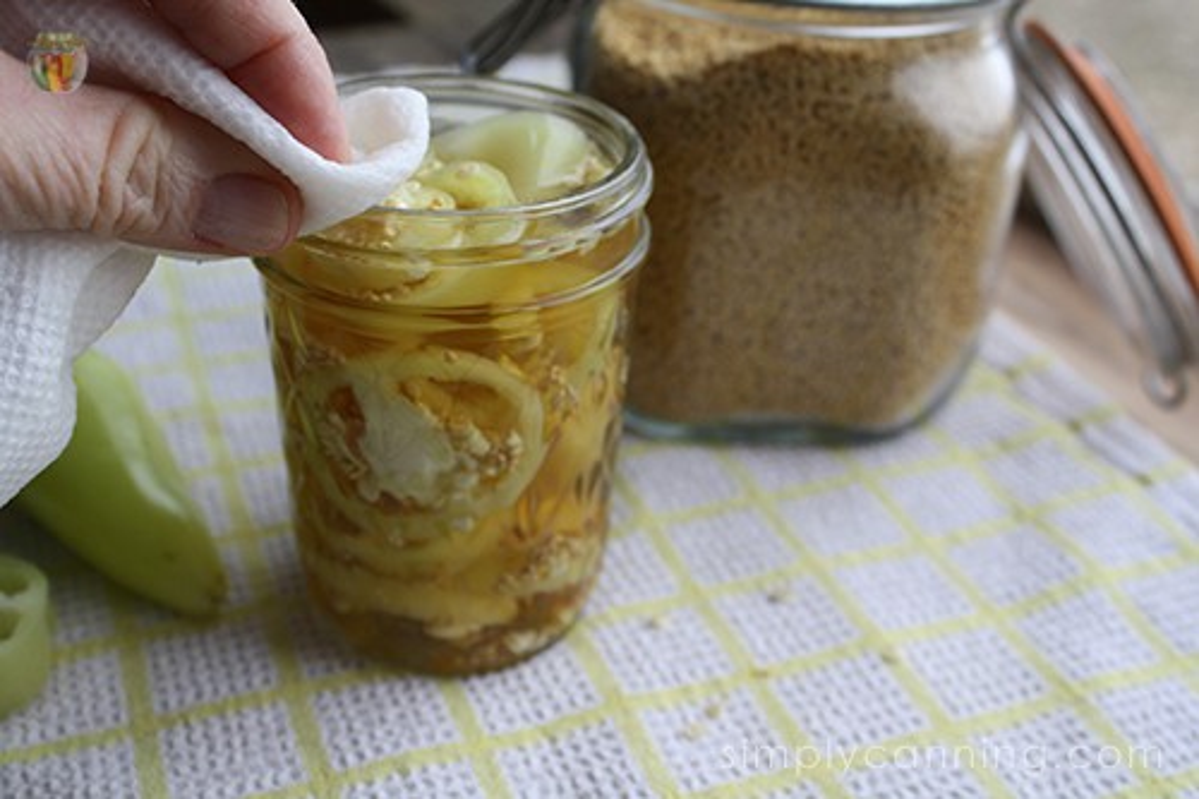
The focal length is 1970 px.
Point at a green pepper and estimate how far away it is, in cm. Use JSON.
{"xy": [128, 497], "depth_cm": 39.2}
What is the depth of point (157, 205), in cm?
31.6
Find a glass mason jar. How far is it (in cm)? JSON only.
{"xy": [459, 399], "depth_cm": 35.9}
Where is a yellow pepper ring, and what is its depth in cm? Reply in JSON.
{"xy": [440, 375], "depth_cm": 35.6}
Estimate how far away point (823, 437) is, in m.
0.473
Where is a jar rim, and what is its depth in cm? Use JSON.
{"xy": [526, 99], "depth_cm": 40.4}
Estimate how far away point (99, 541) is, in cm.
39.6
